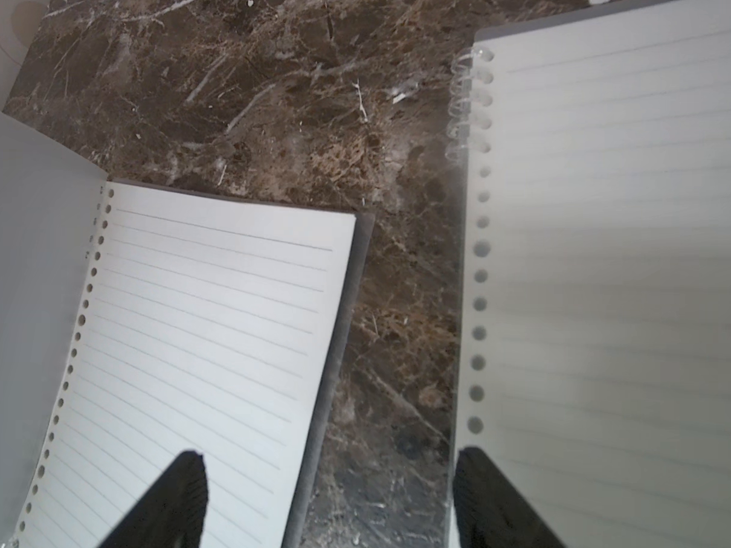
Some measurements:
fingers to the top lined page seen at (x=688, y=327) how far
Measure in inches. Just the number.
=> 4.3
